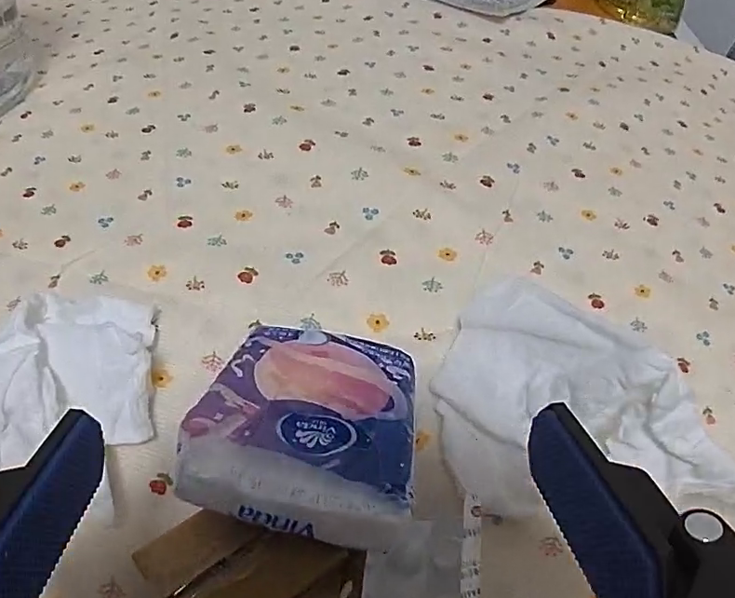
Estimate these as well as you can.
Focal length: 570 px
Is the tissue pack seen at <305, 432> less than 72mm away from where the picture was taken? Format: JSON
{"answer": false}
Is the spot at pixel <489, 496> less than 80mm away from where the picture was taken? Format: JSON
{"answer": false}
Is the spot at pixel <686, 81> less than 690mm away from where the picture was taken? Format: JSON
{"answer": true}
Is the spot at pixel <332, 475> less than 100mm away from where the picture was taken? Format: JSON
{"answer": false}
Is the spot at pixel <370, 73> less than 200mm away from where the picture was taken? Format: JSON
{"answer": false}
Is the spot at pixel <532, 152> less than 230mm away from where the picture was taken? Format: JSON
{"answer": false}
